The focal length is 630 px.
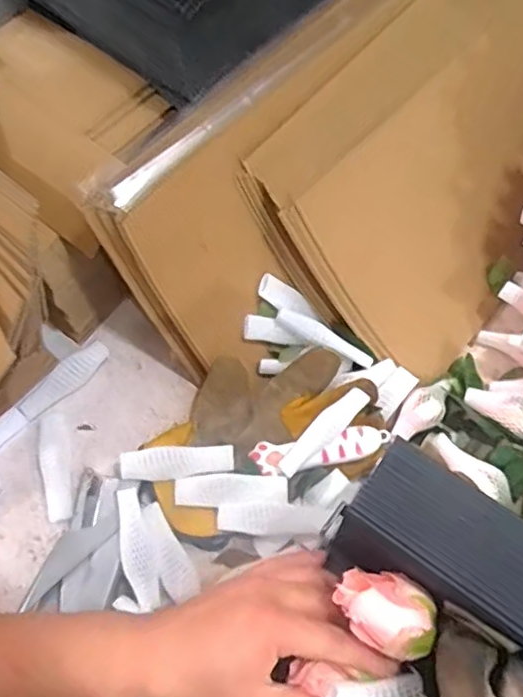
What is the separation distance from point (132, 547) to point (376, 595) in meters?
0.220

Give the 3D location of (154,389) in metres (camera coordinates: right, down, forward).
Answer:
(-0.100, 0.038, 0.592)

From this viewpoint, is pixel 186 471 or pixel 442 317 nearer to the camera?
pixel 186 471

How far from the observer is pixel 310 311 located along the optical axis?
1.889 ft

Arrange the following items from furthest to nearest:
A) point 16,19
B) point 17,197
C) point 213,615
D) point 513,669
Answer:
point 16,19, point 17,197, point 213,615, point 513,669

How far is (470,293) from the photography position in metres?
0.594

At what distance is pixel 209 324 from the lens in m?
0.536

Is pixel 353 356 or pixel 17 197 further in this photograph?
pixel 353 356

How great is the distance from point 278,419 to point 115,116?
28.3 centimetres

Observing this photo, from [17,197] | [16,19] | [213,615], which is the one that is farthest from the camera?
[16,19]

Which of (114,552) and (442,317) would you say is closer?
(114,552)

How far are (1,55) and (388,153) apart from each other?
1.114 feet

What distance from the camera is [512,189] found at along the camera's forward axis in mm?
621

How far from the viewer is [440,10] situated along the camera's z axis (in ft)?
1.839

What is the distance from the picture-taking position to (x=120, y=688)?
33.0 centimetres

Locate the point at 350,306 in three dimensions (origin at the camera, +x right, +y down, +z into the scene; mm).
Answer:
(78, -37, 549)

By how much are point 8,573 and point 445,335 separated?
433mm

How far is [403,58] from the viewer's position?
548mm

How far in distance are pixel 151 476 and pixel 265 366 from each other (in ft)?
0.445

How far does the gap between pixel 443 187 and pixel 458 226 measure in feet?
0.132

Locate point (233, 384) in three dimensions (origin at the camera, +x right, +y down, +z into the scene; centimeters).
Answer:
(-2.4, 3.1, 54.7)

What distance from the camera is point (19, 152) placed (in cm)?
51.5

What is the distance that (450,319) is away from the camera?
589 mm
